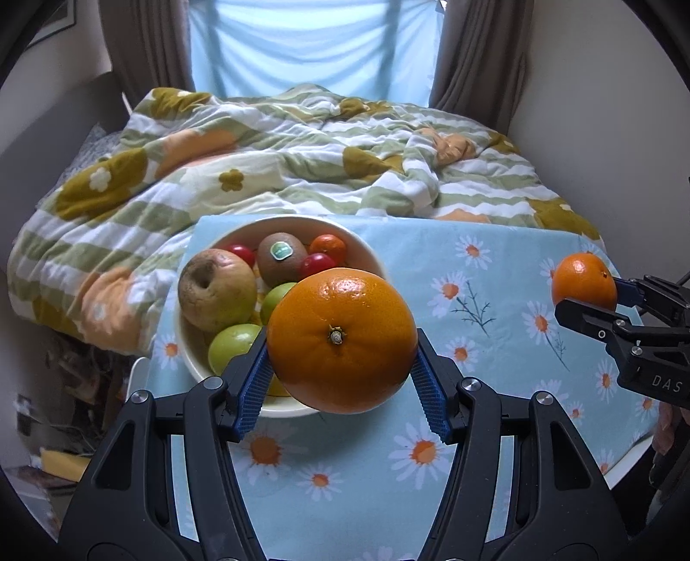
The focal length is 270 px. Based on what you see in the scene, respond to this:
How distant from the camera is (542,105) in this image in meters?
0.785

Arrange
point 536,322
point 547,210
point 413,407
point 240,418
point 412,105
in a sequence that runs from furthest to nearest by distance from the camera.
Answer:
1. point 412,105
2. point 547,210
3. point 536,322
4. point 413,407
5. point 240,418

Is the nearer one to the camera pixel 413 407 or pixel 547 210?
pixel 413 407

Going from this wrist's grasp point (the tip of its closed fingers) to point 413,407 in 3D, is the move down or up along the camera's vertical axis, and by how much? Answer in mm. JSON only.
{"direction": "down", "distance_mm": 88}

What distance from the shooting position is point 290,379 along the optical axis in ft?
0.271

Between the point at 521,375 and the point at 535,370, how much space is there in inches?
0.93

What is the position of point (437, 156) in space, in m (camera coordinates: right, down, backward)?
(0.290, -0.329, -0.737)

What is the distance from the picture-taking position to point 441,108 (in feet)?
3.792

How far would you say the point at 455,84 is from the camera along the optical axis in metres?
1.021

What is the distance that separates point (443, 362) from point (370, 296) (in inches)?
1.40

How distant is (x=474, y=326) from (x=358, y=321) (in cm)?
21.7

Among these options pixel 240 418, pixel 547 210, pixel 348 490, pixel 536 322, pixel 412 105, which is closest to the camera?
pixel 240 418

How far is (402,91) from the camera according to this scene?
1222 mm

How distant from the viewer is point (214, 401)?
0.065m

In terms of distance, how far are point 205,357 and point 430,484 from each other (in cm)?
22.1

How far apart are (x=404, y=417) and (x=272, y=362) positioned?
0.160 meters

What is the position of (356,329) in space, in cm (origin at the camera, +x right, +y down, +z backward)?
(0.4, 2.0, -8.0)

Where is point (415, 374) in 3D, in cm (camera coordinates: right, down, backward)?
(2.8, 4.3, -9.5)

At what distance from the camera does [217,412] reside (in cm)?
6.3

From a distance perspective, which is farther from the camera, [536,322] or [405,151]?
[405,151]

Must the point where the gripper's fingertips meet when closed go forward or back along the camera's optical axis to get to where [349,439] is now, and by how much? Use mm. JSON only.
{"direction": "forward", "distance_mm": 51}

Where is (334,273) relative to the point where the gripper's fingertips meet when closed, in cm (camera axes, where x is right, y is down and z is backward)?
(-0.3, -3.1, 3.4)

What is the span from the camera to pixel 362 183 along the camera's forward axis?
2.150 feet

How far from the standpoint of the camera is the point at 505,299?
0.879 feet

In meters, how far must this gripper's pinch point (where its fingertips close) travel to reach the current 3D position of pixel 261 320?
0.099

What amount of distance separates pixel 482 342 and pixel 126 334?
630 millimetres
